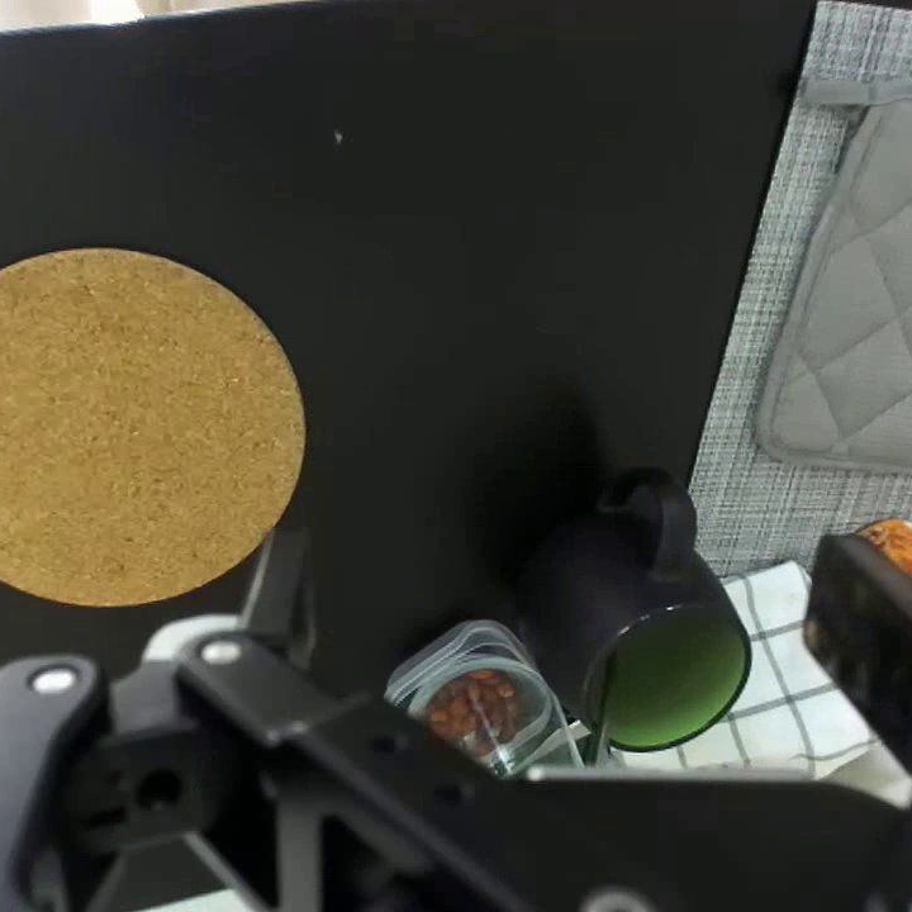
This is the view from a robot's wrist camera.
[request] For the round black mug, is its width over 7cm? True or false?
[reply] true
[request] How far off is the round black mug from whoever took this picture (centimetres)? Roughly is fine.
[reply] 45cm
